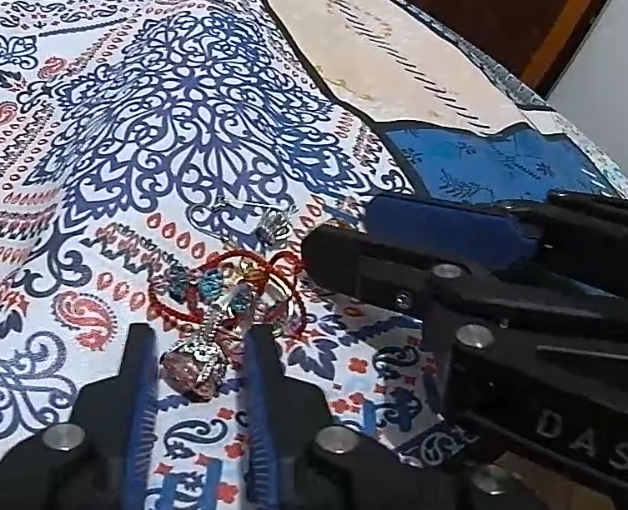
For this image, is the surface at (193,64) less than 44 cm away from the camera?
Yep.
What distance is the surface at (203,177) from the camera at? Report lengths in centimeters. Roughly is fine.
16 cm.
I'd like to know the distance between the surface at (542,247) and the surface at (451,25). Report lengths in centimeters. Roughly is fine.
210 cm.
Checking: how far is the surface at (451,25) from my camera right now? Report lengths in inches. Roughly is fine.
77 in.
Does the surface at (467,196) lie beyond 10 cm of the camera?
Yep.
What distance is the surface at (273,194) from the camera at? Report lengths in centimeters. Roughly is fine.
16 cm.
